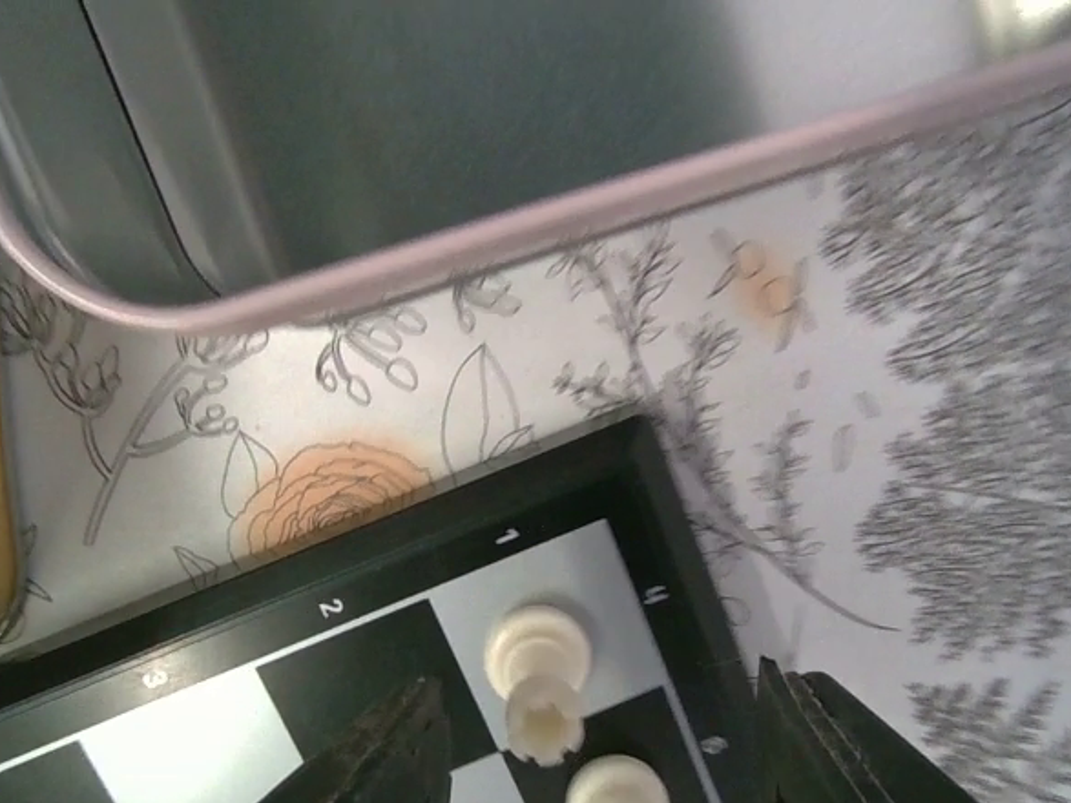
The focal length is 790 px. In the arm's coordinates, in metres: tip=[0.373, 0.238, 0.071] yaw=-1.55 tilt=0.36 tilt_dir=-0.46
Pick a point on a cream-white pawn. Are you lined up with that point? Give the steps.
Cream-white pawn: pixel (539, 656)
Spot straight below the gripper: (581, 611)
Error right in the picture ≈ -0.007 m
Error up in the picture ≈ -0.007 m
Picture right, in the arm's axes = (cos(yaw), sin(yaw)) = (cos(-1.55), sin(-1.55)) = (0.021, -1.000)
Picture up, in the arm's axes = (-sin(yaw), cos(yaw)) = (1.000, 0.021)
Move = error right · picture right + error up · picture up = -0.007 · (0.021, -1.000) + (-0.007) · (1.000, 0.021) = (-0.007, 0.007) m
Goal = tip + move = (0.373, 0.238) + (-0.007, 0.007) = (0.366, 0.245) m
Distance to move = √((-0.007)² + 0.007²) = 0.010 m
Lined up (within 0.02 m)? 0.010 < 0.02, so yes
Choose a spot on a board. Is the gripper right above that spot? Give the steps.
Board: pixel (75, 767)
Spot straight below the gripper: (581, 611)
Error right in the picture ≈ -0.086 m
Error up in the picture ≈ -0.023 m
Picture right, in the arm's axes = (cos(yaw), sin(yaw)) = (cos(-1.55), sin(-1.55)) = (0.021, -1.000)
Picture up, in the arm's axes = (-sin(yaw), cos(yaw)) = (1.000, 0.021)
Move = error right · picture right + error up · picture up = -0.086 · (0.021, -1.000) + (-0.023) · (1.000, 0.021) = (-0.025, 0.086) m
Goal = tip + move = (0.373, 0.238) + (-0.025, 0.086) = (0.348, 0.324) m
Distance to move = √((-0.025)² + 0.086²) = 0.090 m
Lined up (within 0.02 m)? 0.090 ≥ 0.02, so no
